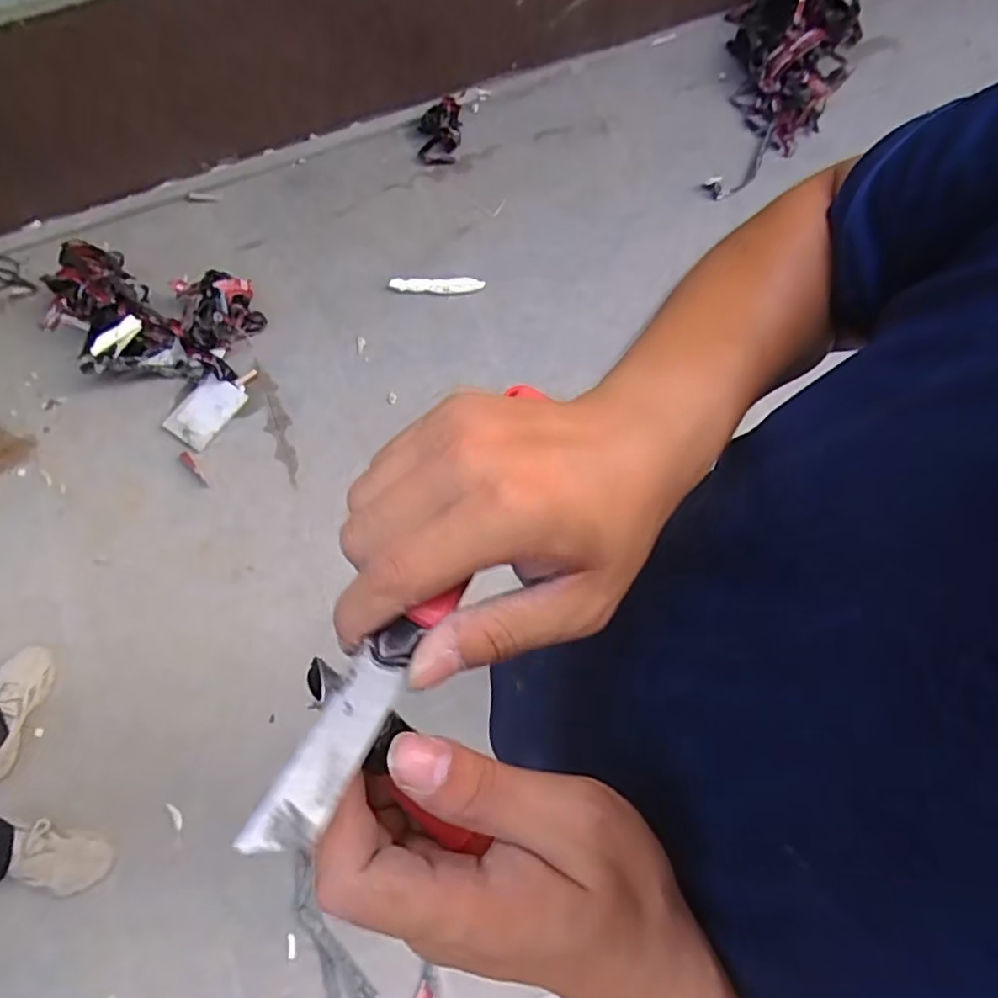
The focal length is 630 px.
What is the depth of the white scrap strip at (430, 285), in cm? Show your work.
Edge pixels: (387, 287), (485, 286)
Real size ≈ 26.1 cm
Apparent size = √((485 − 387)² + (287 − 286)²) = 98 px
Distance = focal length × real size ÷ apparent size = 630 × 26.1 ÷ 98 = 167.8 cm
